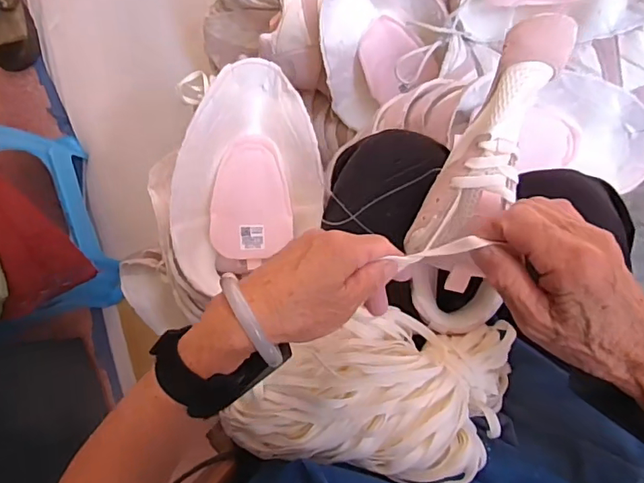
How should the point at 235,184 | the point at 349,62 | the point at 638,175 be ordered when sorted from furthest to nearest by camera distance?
the point at 349,62 → the point at 638,175 → the point at 235,184

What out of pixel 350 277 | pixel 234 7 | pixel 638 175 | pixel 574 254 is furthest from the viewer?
pixel 234 7

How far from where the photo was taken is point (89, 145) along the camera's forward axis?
2.833 feet

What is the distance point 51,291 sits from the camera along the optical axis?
590mm

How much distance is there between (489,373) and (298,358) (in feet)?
0.518

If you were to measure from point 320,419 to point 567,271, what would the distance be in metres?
0.217

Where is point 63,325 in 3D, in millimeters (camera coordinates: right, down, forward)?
(-439, 143, 835)

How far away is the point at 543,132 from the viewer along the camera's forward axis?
593 millimetres

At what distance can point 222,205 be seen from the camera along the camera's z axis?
1.700ft

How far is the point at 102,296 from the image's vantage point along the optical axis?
830mm

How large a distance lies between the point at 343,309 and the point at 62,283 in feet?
1.449

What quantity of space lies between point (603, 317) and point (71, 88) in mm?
917

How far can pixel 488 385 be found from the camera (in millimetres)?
417

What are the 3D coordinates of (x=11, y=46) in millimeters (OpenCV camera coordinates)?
(-562, -353, 901)

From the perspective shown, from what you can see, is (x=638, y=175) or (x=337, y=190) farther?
(x=638, y=175)

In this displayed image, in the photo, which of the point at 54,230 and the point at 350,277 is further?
the point at 54,230

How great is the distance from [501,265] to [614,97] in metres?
0.358

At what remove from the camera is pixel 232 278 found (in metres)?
0.312

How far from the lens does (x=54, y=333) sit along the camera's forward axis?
82.6cm

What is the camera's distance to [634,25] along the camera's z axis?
59.1 centimetres

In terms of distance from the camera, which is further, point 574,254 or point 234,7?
point 234,7

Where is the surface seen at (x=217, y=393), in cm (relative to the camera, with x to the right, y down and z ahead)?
(-6.8, 9.9, 32.3)

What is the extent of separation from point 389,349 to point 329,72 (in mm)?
366
